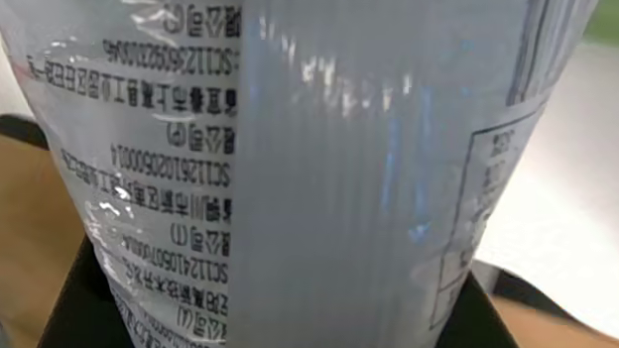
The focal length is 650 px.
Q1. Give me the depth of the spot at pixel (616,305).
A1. 323 millimetres

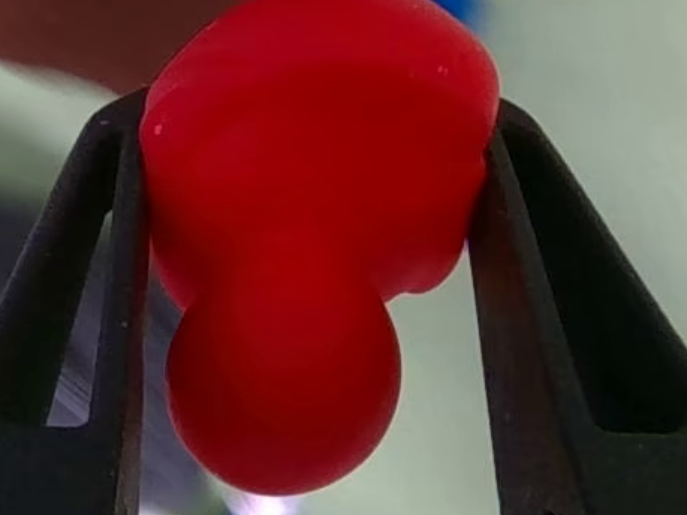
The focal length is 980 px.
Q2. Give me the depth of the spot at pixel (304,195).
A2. 108 millimetres

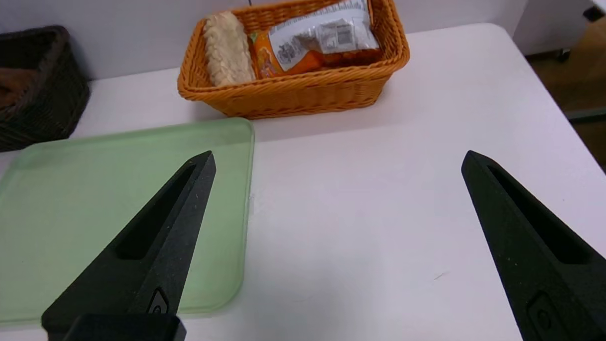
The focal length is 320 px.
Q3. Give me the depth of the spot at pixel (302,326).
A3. 300 millimetres

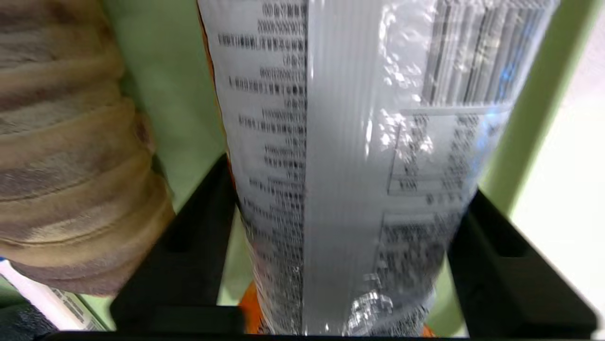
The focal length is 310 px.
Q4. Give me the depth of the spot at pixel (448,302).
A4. 192 millimetres

